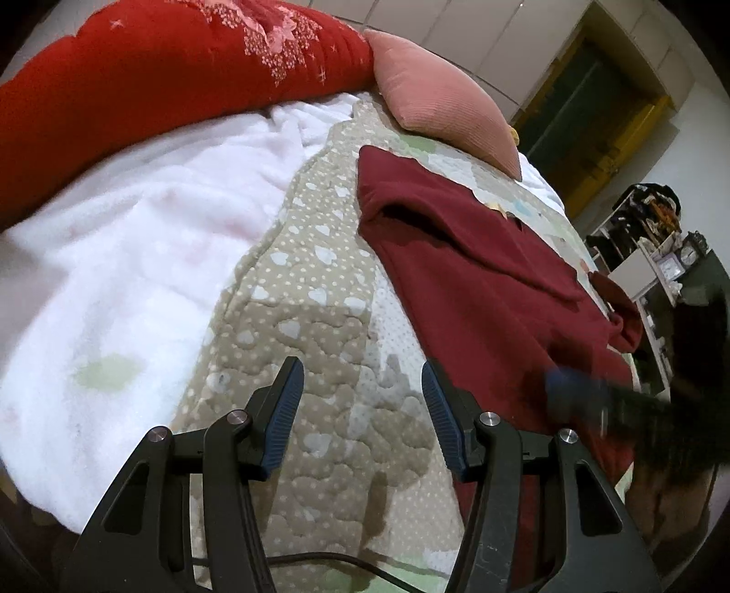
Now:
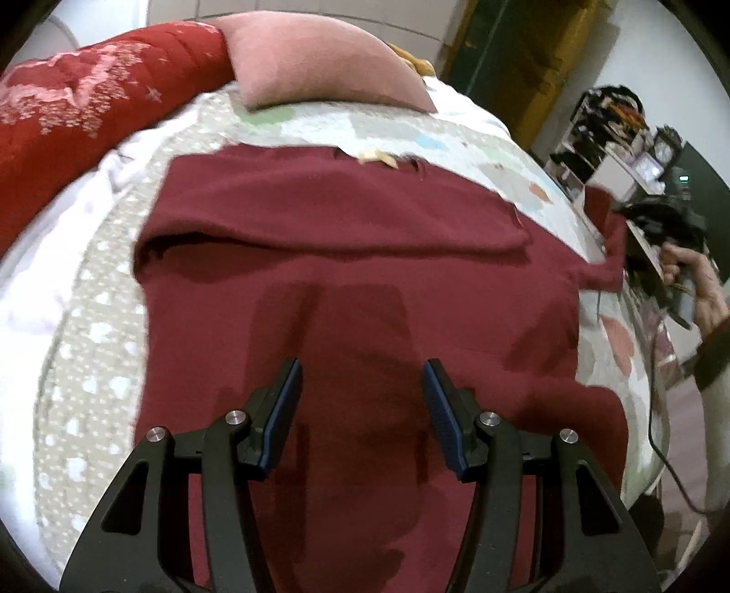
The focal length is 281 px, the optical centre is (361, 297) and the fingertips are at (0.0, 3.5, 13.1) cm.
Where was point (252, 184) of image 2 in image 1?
[443, 197]
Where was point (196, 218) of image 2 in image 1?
[426, 207]
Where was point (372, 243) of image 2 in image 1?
[510, 268]
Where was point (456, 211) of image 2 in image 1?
[544, 264]
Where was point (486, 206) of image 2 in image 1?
[559, 267]
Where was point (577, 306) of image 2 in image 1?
[603, 352]
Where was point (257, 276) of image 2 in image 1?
[456, 264]
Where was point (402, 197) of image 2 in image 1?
[518, 243]
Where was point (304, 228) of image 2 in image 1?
[479, 244]
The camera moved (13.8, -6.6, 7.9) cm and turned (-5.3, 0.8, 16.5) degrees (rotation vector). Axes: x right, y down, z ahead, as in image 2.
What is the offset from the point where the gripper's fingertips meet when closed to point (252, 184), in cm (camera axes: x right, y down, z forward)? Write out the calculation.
Same point in image 1: (443, 197)
Lens distortion: too large to triangulate
Estimated depth ~ 20.6 cm
Right of the camera ~ -8.9 cm
Down from the camera ~ -9.4 cm
From the fingertips = (right, down, depth) - fingertips = (-8.9, -9.4, 20.6) - (0.0, 3.5, 13.1) = (-8.9, -12.9, 7.5) cm
Would the fingertips close on that exact spot? no
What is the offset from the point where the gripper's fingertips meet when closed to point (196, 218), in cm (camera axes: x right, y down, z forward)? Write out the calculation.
Same point in image 1: (426, 207)
Lens distortion: too large to triangulate
Estimated depth ~ 15.9 cm
Right of the camera ~ -11.0 cm
Down from the camera ~ -5.3 cm
From the fingertips = (right, down, depth) - fingertips = (-11.0, -5.3, 15.9) - (0.0, 3.5, 13.1) = (-11.0, -8.8, 2.8) cm
Would the fingertips close on that exact spot? no
